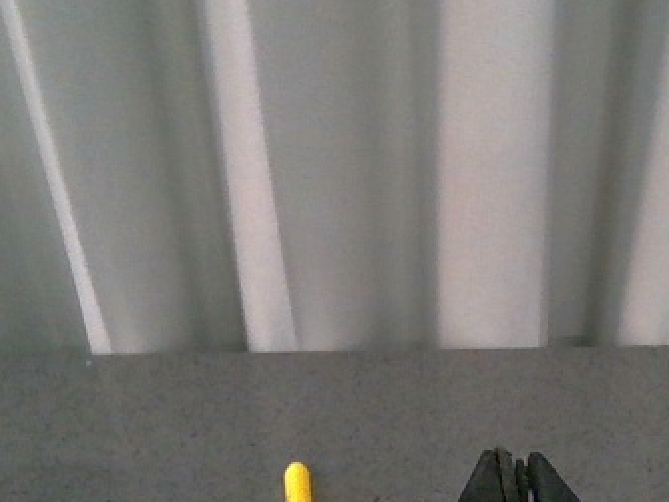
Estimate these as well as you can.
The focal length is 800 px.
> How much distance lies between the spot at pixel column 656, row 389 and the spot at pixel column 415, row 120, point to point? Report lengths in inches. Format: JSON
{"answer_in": 11.1}
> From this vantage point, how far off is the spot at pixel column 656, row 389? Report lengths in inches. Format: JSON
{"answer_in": 23.2}
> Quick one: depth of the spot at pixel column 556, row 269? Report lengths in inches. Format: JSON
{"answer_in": 25.9}
